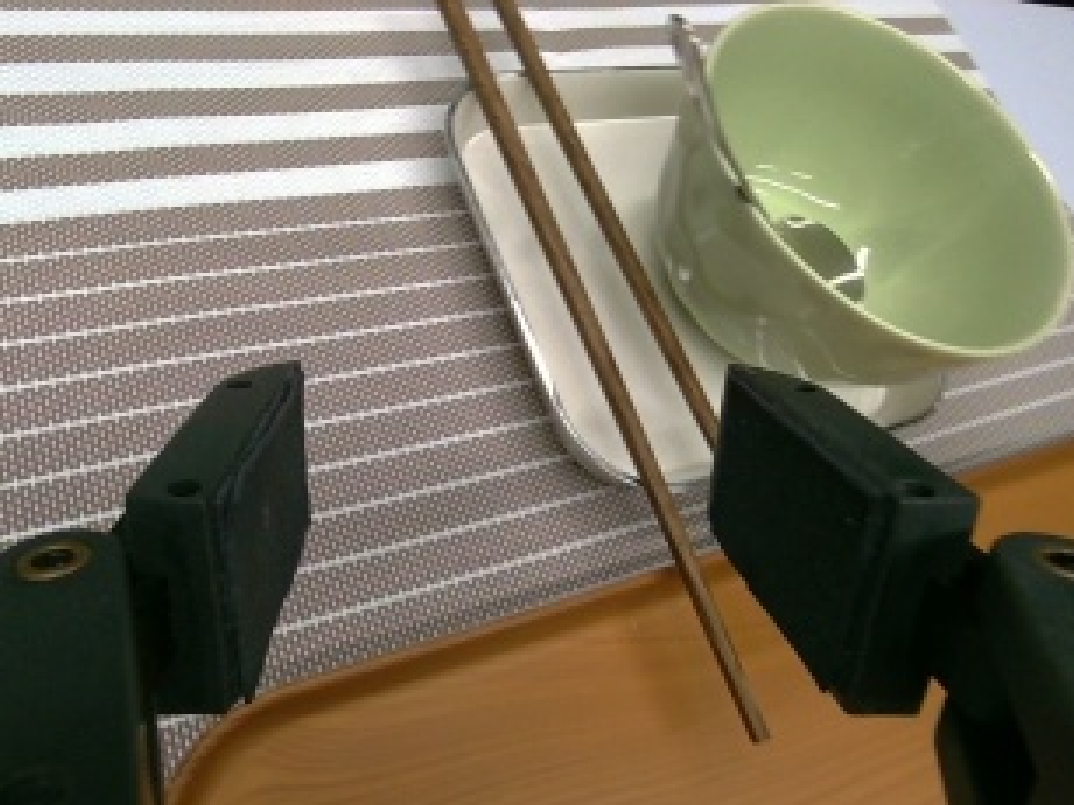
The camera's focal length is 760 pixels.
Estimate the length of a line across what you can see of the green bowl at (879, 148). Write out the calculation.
Real size ≈ 12.0 cm
Edges: (672, 151), (1073, 263)
Size in pixels = sqrt((1073 - 672)^2 + (263 - 151)^2) = 416 px
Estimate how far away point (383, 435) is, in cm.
20.8
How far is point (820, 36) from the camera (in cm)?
23.5
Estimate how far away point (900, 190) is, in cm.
25.9
